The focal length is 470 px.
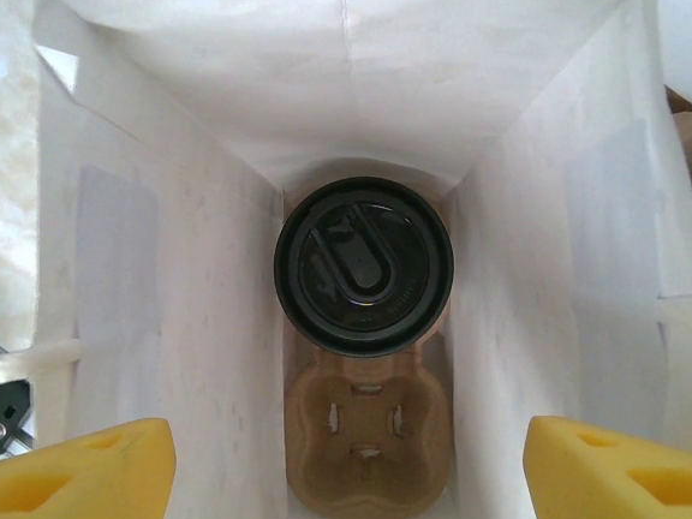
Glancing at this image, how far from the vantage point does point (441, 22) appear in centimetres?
10.2

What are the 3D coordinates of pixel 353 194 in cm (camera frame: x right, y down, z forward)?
(0.4, -3.1, 22.1)

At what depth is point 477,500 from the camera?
0.244m

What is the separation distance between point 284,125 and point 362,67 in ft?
0.166

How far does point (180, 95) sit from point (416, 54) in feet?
0.227

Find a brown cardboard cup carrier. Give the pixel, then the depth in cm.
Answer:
(368, 437), 33.5 cm

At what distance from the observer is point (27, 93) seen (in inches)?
14.27

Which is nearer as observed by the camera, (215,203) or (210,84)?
(210,84)

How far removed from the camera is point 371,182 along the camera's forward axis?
0.733 ft

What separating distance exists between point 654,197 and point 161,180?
0.396 feet

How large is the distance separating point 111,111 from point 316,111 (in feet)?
0.215

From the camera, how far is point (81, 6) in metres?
0.094

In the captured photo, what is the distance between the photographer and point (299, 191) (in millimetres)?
266

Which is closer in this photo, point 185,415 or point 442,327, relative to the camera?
point 185,415

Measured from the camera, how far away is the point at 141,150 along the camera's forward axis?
4.86 inches

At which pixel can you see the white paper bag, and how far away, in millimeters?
(190, 317), 155 millimeters

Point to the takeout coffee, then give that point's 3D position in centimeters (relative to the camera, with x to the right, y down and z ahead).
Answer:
(364, 266), at (0.9, 0.3, 21.9)

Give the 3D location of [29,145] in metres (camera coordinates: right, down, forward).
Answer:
(-0.244, -0.088, 0.361)

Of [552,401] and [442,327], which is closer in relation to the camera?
[552,401]

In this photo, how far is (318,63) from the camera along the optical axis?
0.398 feet
